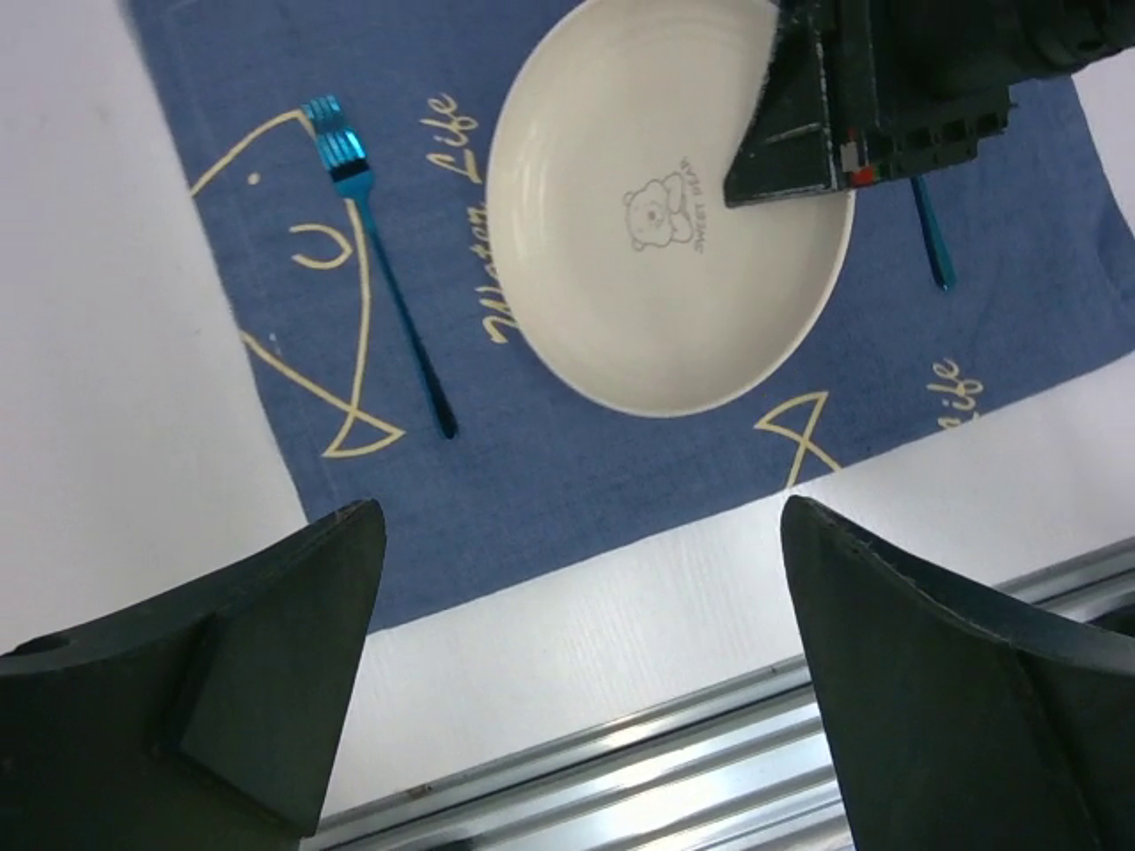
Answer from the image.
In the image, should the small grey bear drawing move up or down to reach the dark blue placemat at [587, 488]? down
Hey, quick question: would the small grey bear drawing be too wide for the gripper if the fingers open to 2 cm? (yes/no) Yes
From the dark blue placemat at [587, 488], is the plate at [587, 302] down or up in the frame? up
